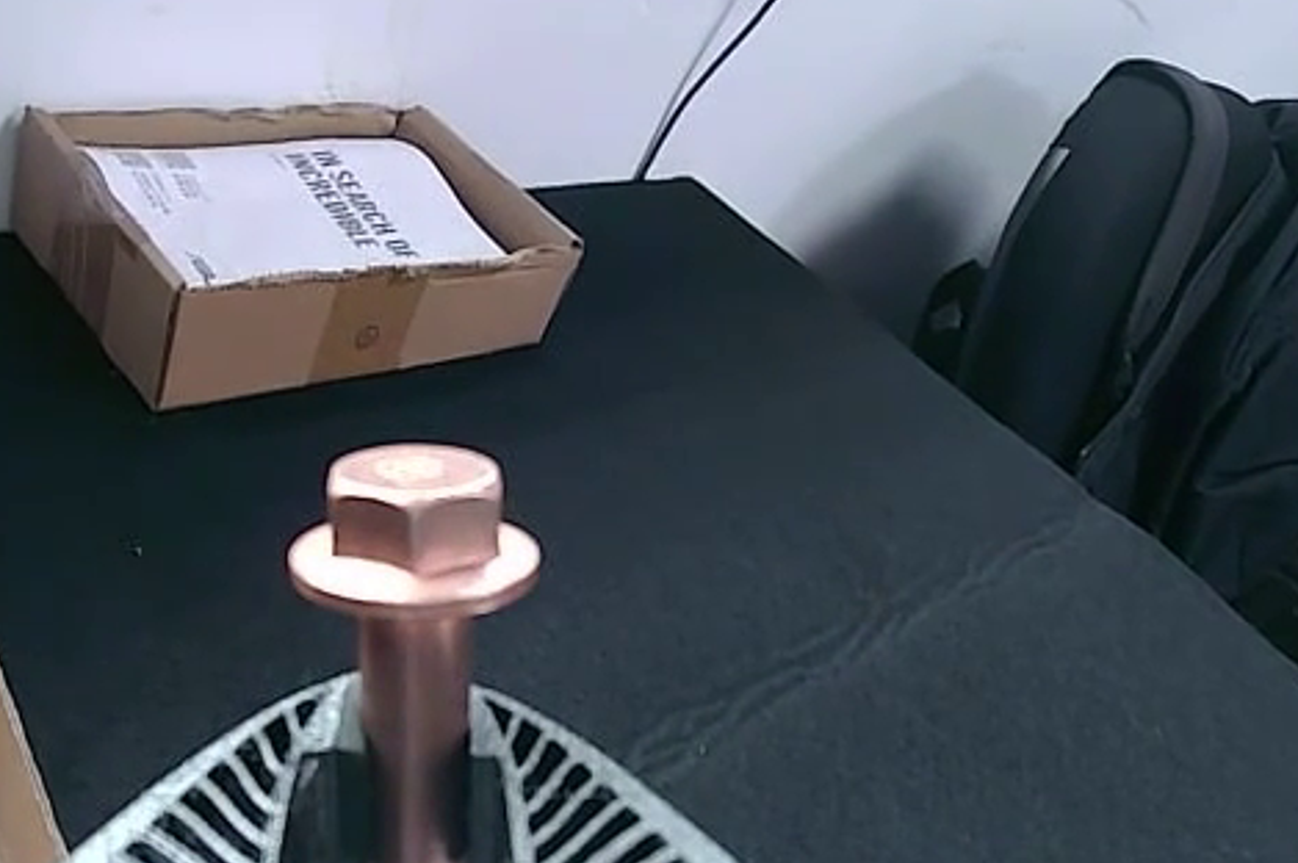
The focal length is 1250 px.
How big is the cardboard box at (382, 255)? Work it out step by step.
Physical size ≈ 20.6 cm
Edge pixels: (37, 259), (580, 254)
Size in pixels = √((580 - 37)² + (259 - 254)²) = 543 px
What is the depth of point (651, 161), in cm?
69.0
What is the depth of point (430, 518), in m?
0.108
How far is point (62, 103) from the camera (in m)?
0.441
